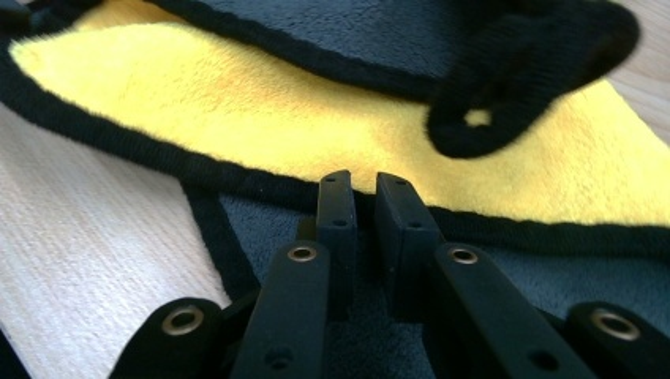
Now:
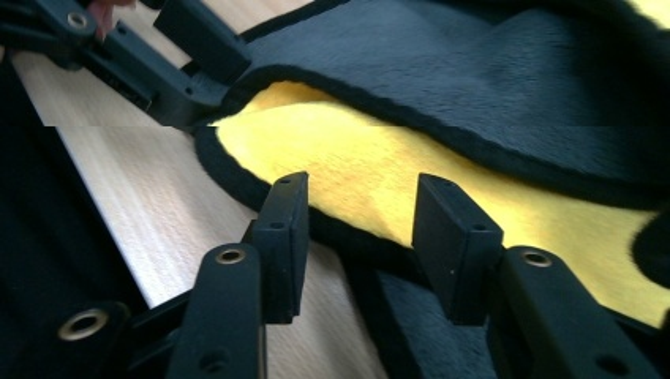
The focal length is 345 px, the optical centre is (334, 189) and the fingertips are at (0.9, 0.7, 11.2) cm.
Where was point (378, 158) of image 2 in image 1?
[211, 78]
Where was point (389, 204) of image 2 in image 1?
[230, 127]
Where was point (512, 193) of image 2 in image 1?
[367, 105]
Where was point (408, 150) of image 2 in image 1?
[245, 69]
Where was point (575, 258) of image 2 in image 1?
[425, 159]
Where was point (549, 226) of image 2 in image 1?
[401, 132]
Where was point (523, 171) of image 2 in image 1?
[369, 80]
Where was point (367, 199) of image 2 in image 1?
[202, 122]
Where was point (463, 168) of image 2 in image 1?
[311, 85]
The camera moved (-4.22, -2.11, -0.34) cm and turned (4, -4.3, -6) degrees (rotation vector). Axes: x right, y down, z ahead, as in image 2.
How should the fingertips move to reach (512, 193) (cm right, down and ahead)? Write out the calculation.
In image 1: (367, 105)
Lens distortion: small
Corrected for the turn = (367, 105) rotated by (-4, 4.3, 6) degrees = (400, 135)
Disparity in x = 400 − 512 = -112 px
Pixels from centre = 400 − 334 = 66 px
Depth = (focal length × move right − pixels from centre × move ahead) / disparity = (345 × (-4.22) − 66 × (-0.34)) / (-112) = (-1455.9 − (-22.44)) / (-112) = -1433.46 / (-112) = 12.8 cm
Right of the camera = (x − centre x) × depth / focal length = (512 − 334) × 12.8 / 345 = 6.6 cm
Down from the camera = (y − centre y) × depth / focal length = (193 − 189) × 12.8 / 345 = 0.1 cm
From the fingertips = (right, down, depth) − fingertips = (6.6, 0.1, 12.8) − (0.9, 0.7, 11.2) = (5.7, -0.6, 1.6) cm
Between the fingers? no
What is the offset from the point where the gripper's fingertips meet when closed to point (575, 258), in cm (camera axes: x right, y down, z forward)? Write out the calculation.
In image 1: (425, 159)
Lens distortion: small
Corrected for the turn = (425, 159) rotated by (-4, 4.3, 6) degrees = (454, 194)
Disparity in x = 454 − 575 = -121 px
Pixels from centre = 454 − 334 = 120 px
Depth = (focal length × move right − pixels from centre × move ahead) / disparity = (345 × (-4.22) − 120 × (-0.34)) / (-121) = (-1455.9 − (-40.8)) / (-121) = -1415.1 / (-121) = 11.7 cm
Right of the camera = (x − centre x) × depth / focal length = (575 − 334) × 11.7 / 345 = 8.2 cm
Down from the camera = (y − centre y) × depth / focal length = (258 − 189) × 11.7 / 345 = 2.3 cm
From the fingertips = (right, down, depth) − fingertips = (8.2, 2.3, 11.7) − (0.9, 0.7, 11.2) = (7.3, 1.6, 0.5) cm
Between the fingers? no
